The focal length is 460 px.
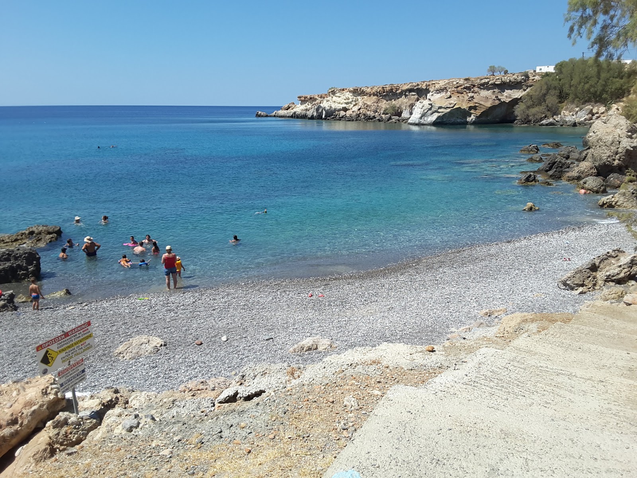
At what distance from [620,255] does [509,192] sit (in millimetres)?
19941

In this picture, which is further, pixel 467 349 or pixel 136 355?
pixel 136 355

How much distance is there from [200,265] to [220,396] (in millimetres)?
12066

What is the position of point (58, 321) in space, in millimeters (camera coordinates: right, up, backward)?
(-8196, -2594, -14648)

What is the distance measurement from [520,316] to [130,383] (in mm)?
9379

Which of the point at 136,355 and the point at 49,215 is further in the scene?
the point at 49,215

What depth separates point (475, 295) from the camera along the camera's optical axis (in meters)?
15.0

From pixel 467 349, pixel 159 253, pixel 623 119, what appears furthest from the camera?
pixel 623 119

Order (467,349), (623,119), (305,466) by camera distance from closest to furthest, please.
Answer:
(305,466) < (467,349) < (623,119)

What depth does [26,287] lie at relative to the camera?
18312 mm

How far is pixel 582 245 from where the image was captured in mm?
20016

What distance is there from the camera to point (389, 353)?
965 cm

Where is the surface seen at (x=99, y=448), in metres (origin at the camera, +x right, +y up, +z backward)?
(-3.25, -3.12, -6.91)

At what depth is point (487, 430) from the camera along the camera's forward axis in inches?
245

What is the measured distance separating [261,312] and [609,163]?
99.8 ft

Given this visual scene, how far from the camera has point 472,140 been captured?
69.9 m

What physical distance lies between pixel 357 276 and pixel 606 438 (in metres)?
12.3

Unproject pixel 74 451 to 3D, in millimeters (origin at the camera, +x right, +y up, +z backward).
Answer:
(-3598, -3134, -6852)

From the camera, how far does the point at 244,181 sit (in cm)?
4081

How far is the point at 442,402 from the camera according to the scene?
22.8 feet

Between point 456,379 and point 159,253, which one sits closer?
point 456,379

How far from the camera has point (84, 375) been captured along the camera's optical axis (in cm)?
809

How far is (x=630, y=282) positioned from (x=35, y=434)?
14716 mm
